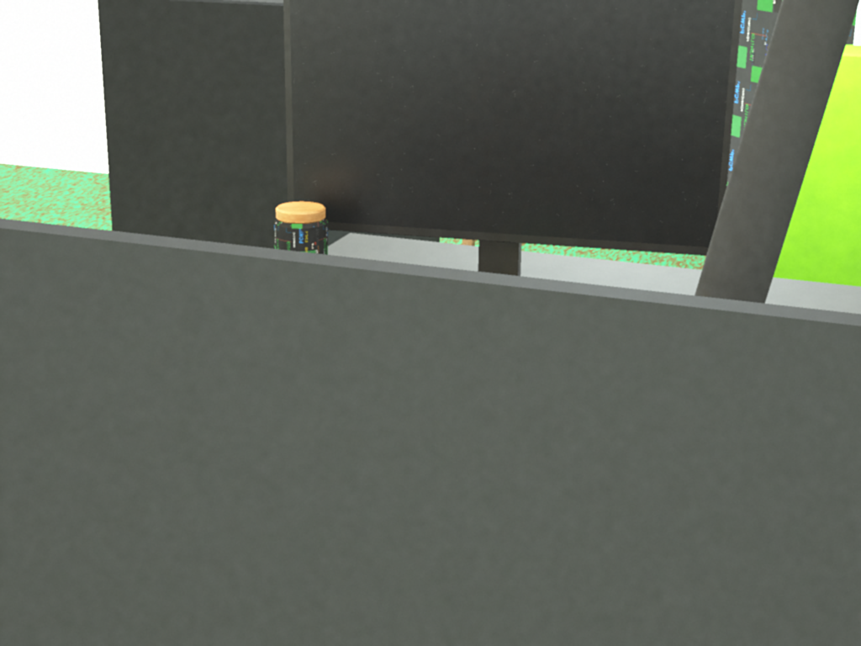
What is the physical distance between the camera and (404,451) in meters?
0.786

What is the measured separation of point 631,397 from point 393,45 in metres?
1.120

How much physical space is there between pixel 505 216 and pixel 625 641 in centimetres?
107.8

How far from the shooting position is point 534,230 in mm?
1800

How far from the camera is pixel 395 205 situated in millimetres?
1830

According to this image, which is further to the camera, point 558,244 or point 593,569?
point 558,244

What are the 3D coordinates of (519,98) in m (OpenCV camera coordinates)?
(0.114, -0.289, 1.749)

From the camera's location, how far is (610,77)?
67.57 inches

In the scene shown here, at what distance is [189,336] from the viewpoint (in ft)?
2.664

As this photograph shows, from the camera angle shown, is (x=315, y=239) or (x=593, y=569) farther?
(x=315, y=239)

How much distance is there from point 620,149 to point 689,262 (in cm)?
368.5

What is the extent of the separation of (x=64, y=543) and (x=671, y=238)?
3.486 feet

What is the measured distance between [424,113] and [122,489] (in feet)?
3.319

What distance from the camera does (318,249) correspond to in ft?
5.826

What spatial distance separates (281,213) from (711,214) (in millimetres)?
556

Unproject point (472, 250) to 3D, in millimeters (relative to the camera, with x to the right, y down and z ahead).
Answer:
(66, -113, 2107)

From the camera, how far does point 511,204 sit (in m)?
1.795

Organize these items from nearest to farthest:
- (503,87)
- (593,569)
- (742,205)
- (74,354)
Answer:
(593,569) < (74,354) < (742,205) < (503,87)

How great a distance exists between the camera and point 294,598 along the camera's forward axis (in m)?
0.844

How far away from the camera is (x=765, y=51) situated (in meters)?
6.191

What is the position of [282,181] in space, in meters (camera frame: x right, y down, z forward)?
(-0.258, -0.247, 2.370)

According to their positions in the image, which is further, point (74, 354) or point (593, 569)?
point (74, 354)

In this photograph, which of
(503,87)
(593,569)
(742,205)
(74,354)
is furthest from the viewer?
(503,87)
